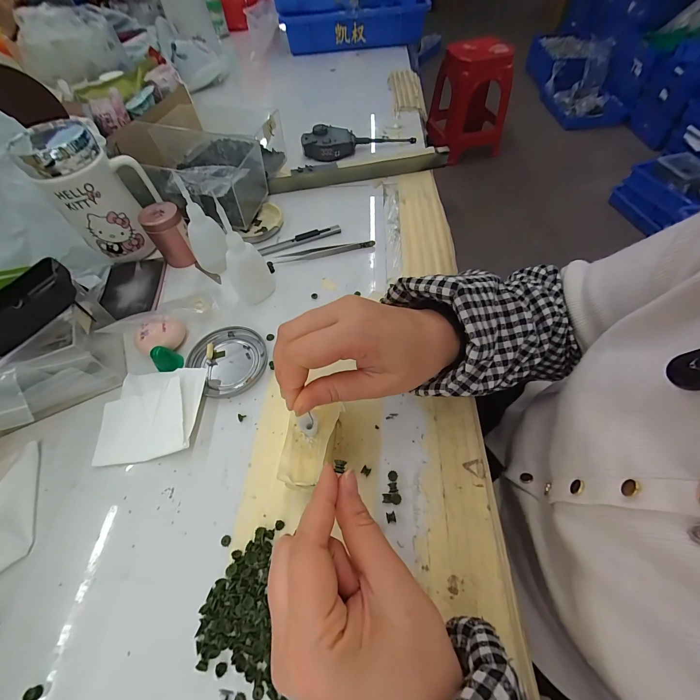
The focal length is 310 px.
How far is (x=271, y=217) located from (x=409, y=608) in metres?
0.458

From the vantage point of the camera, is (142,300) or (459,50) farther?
(459,50)

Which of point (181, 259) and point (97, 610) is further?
point (181, 259)

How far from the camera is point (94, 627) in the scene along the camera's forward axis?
214 millimetres

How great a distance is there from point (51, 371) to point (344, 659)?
0.309m

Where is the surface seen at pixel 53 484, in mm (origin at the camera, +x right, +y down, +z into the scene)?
(-253, 115, 268)

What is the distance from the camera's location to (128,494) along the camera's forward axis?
0.852ft

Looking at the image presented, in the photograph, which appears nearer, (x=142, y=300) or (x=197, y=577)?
(x=197, y=577)

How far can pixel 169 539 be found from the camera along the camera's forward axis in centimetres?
24.1

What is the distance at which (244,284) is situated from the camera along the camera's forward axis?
1.107 feet

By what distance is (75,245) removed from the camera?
380 millimetres

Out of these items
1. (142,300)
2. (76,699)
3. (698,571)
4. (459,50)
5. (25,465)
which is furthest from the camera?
(459,50)

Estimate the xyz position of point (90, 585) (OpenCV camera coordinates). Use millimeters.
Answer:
(-188, 171, 227)

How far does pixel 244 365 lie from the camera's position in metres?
0.318

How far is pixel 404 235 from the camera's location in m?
0.406

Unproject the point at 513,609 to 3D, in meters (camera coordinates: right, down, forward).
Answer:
(0.109, 0.173, 0.209)

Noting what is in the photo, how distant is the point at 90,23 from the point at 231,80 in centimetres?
31.3

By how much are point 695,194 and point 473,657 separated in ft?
6.836

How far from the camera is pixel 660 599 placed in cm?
15.2

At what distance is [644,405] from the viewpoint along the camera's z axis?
19.4 centimetres

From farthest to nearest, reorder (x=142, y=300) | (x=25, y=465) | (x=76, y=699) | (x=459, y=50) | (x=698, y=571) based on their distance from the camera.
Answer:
1. (x=459, y=50)
2. (x=142, y=300)
3. (x=25, y=465)
4. (x=76, y=699)
5. (x=698, y=571)

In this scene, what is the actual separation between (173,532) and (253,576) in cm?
7.6

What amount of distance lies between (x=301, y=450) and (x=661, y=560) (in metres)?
0.214
